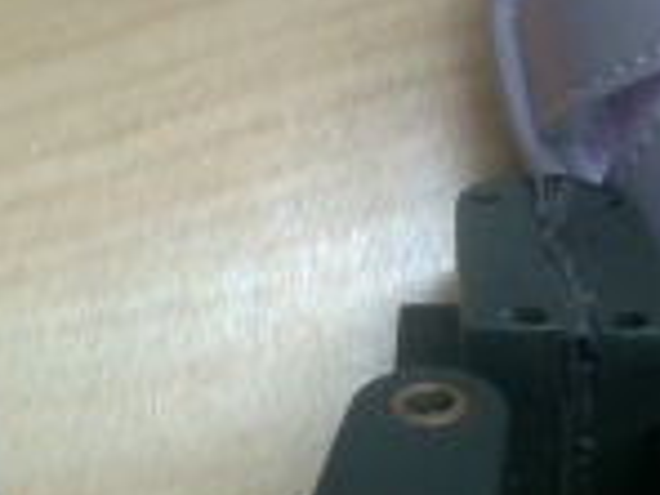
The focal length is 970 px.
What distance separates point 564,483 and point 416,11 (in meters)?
0.069

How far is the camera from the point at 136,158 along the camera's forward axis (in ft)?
0.385

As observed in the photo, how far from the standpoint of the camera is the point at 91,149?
118 millimetres

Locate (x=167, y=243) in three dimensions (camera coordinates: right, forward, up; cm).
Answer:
(-1.8, 11.4, 0.0)

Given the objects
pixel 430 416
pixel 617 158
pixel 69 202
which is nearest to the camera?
pixel 430 416

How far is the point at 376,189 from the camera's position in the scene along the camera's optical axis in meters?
0.117

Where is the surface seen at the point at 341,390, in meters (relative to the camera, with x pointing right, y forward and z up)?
(0.002, 0.109, -0.016)

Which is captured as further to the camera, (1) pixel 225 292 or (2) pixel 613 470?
(1) pixel 225 292

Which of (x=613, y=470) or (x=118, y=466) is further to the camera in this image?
(x=118, y=466)

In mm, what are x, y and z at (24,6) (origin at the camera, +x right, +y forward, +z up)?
(-36, 123, 29)

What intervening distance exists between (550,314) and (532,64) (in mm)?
33

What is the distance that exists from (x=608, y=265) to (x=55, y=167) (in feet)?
0.214

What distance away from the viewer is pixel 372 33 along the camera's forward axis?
12.4 cm

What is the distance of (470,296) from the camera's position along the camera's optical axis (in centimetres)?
8.1

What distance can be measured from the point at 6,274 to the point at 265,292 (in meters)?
0.028

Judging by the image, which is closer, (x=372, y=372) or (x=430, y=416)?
(x=430, y=416)

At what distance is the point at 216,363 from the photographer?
11.0 cm

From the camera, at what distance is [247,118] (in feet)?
0.392

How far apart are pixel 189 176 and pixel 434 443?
0.057 meters

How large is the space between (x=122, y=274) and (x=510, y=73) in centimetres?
5.1

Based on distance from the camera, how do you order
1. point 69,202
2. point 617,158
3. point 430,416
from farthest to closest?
point 69,202 → point 617,158 → point 430,416

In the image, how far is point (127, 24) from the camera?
0.123 m

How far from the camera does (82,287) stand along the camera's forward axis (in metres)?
0.112
